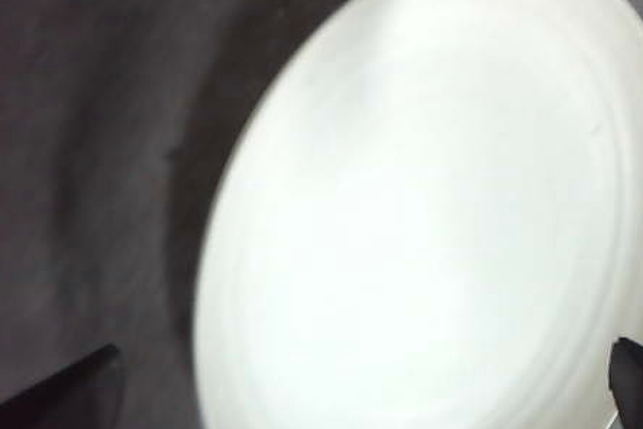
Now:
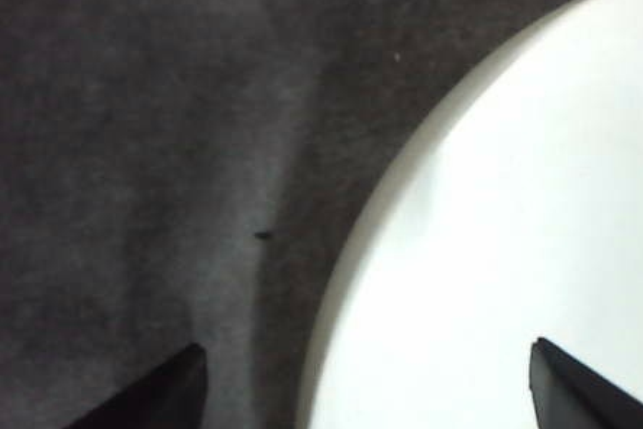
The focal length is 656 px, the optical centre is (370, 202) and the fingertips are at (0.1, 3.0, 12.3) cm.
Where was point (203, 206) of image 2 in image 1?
[120, 125]
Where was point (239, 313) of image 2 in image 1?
[152, 220]
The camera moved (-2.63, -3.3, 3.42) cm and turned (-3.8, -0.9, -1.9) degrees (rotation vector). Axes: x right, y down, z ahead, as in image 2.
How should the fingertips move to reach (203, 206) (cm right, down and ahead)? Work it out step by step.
In image 1: (120, 125)
Lens distortion: small
Corrected for the turn = (120, 125) rotated by (3.8, 0.9, 1.9) degrees = (133, 73)
Parallax in y = 73 − 206 = -133 px
Pixels from centre = 73 − 202 = -129 px
Depth = (focal length × move down − pixels from centre × move ahead) ÷ parallax = (656 × (-3.3) − (-129) × 3.42) ÷ (-133) = (-2164.8 − (-441.18)) ÷ (-133) = -1723.62 ÷ (-133) = 13.0 cm
Right of the camera = (x − centre x) × depth ÷ focal length = (203 − 370) × 13.0 ÷ 656 = -3.3 cm
Down from the camera = (y − centre y) × depth ÷ focal length = (206 − 202) × 13.0 ÷ 656 = 0.1 cm
Offset = (right, down, depth) − fingertips = (-3.3, 0.1, 13.0) − (0.1, 3.0, 12.3) = (-3.4, -2.9, 0.7) cm
Would closing now pinch that exact spot? no
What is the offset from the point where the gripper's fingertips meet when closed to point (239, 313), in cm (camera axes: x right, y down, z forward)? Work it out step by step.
In image 1: (152, 220)
Lens distortion: small
Corrected for the turn = (152, 220) rotated by (3.8, 0.9, 1.9) degrees = (163, 169)
Parallax in y = 169 − 313 = -144 px
Pixels from centre = 169 − 202 = -33 px
Depth = (focal length × move down − pixels from centre × move ahead) ÷ parallax = (656 × (-3.3) − (-33) × 3.42) ÷ (-144) = (-2164.8 − (-112.86)) ÷ (-144) = -2051.94 ÷ (-144) = 14.2 cm
Right of the camera = (x − centre x) × depth ÷ focal length = (239 − 370) × 14.2 ÷ 656 = -2.8 cm
Down from the camera = (y − centre y) × depth ÷ focal length = (313 − 202) × 14.2 ÷ 656 = 2.4 cm
Offset = (right, down, depth) − fingertips = (-2.8, 2.4, 14.2) − (0.1, 3.0, 12.3) = (-2.9, -0.6, 1.9) cm
Would closing now pinch that exact spot? no
